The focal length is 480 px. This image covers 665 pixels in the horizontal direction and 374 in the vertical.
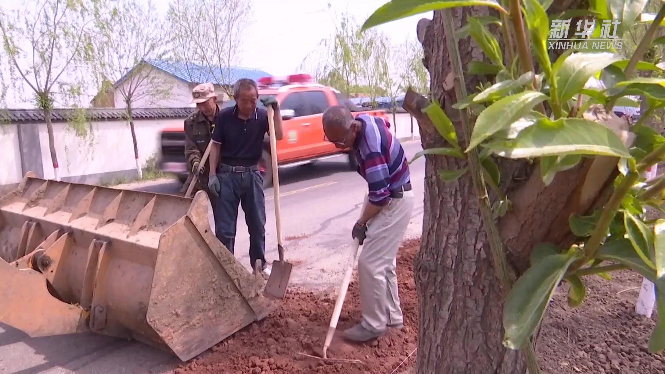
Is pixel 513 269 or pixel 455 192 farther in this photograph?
pixel 455 192

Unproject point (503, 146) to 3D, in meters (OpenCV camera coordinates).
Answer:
(0.22, -0.05, 0.61)

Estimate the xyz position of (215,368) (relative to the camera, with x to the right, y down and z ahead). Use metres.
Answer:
(-0.73, 1.13, 2.99)

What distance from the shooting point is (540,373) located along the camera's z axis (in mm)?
1087

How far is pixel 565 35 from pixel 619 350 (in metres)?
2.53

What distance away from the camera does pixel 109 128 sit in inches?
492

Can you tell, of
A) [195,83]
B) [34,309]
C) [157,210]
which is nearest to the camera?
[34,309]

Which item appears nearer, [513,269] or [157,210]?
[513,269]

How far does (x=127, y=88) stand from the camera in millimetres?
13039

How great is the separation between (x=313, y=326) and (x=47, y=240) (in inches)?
82.8

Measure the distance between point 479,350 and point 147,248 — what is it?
230 cm

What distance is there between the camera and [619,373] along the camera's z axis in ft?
8.67

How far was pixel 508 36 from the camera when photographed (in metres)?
0.81

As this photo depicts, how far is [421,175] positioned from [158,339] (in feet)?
28.1

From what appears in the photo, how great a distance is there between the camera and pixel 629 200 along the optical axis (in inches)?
33.6

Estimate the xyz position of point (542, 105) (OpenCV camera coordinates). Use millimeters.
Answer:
(417, -162, 952)

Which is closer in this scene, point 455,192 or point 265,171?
point 455,192

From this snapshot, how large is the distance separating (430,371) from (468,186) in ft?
2.21

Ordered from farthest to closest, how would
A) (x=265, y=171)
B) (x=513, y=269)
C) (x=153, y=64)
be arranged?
(x=153, y=64), (x=265, y=171), (x=513, y=269)

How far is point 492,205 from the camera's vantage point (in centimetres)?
118

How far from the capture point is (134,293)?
10.4ft

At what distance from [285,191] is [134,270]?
6.49 m

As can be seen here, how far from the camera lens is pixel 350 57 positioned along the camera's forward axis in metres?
20.8
